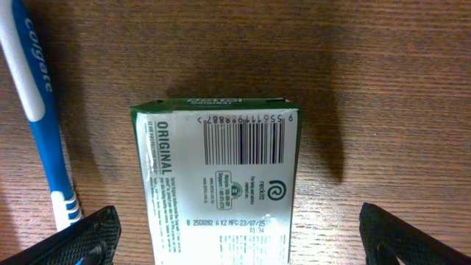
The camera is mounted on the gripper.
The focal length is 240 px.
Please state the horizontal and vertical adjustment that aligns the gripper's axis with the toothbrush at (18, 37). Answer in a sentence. The gripper should go 7.6 cm to the left and 6.7 cm up.
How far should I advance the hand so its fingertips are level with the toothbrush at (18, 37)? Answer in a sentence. The approach-axis offset between the TCP and the toothbrush at (18, 37) is 1.8 cm.
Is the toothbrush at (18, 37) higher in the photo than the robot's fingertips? Yes.
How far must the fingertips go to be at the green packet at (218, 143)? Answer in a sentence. From the end effector fingertips to the green packet at (218, 143) it is 3.6 cm.
